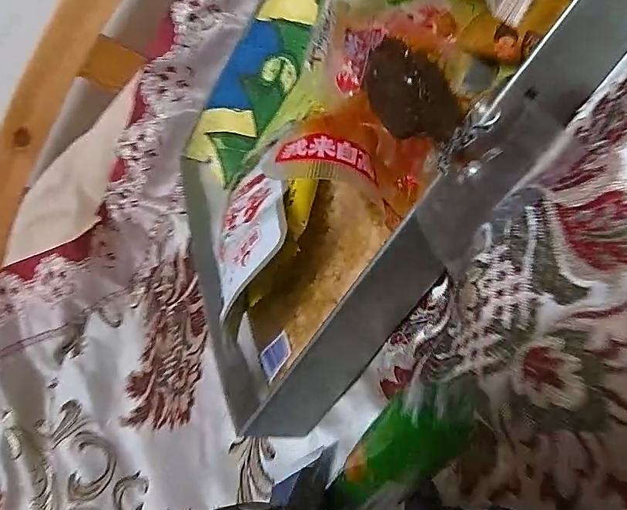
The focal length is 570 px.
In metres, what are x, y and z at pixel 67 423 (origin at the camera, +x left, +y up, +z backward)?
(0.210, -0.134, -0.440)

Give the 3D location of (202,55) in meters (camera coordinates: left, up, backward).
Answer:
(0.092, 0.165, -0.449)

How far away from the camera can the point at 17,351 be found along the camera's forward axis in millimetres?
498

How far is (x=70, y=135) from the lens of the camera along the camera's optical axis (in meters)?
0.551

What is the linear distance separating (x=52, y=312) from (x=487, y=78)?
45.4 centimetres

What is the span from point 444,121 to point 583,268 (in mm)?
62

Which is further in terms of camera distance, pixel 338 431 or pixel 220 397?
pixel 220 397

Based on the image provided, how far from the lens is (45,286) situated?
488 mm

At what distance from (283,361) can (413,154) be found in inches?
4.41

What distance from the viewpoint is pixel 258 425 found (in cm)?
24.4

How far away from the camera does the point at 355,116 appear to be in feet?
0.662

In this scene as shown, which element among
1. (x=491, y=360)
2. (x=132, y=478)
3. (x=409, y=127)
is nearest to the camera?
(x=491, y=360)

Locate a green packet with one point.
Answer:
(396, 455)

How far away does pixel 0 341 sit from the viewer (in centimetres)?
49.0

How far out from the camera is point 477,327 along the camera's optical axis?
162 mm

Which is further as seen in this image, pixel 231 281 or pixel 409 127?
pixel 231 281

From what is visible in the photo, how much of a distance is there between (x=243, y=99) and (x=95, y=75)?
0.231 m

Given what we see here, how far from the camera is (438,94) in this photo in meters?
0.173
